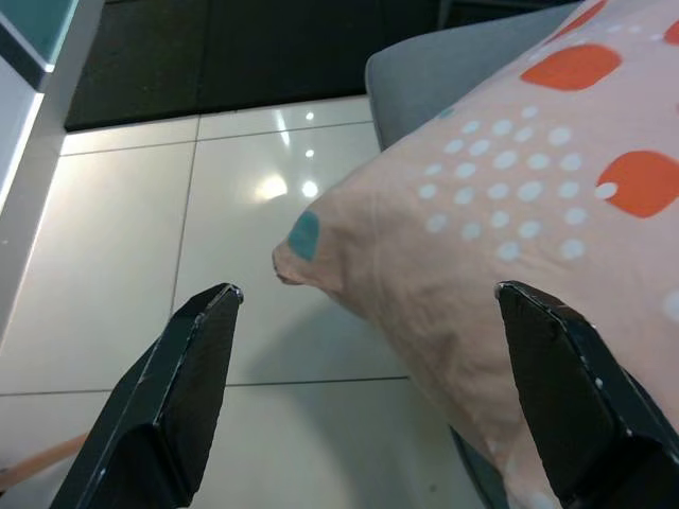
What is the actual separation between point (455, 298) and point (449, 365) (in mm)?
49

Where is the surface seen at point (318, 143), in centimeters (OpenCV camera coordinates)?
(-5.6, -25.6, 101.0)

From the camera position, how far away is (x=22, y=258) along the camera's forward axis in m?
0.921

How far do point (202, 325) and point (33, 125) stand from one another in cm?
115.2

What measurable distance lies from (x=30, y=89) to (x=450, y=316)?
1.116m

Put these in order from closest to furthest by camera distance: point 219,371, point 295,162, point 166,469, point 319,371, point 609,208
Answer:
point 166,469 < point 219,371 < point 609,208 < point 319,371 < point 295,162

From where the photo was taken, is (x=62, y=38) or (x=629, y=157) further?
(x=62, y=38)

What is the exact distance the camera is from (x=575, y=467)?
0.247 feet

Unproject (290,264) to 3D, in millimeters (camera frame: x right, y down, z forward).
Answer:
(-49, 11, 405)

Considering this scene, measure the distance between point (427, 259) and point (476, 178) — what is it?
0.069 metres

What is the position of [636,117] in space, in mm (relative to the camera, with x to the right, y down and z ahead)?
(202, -94, 295)

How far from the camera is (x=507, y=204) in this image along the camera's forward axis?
297 mm

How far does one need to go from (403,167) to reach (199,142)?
0.855 m

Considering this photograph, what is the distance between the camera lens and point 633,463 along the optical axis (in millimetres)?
68

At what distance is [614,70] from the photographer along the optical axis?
319 mm

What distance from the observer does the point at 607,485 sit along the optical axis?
71mm

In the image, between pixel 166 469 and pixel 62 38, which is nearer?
pixel 166 469

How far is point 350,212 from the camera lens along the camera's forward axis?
36.0 cm

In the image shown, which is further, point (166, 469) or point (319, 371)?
point (319, 371)

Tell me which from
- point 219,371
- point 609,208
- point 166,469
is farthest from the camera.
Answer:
point 609,208

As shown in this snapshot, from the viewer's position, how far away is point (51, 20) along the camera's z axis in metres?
1.064

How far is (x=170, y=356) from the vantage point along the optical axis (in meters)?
0.079

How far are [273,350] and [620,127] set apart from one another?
67.8 centimetres
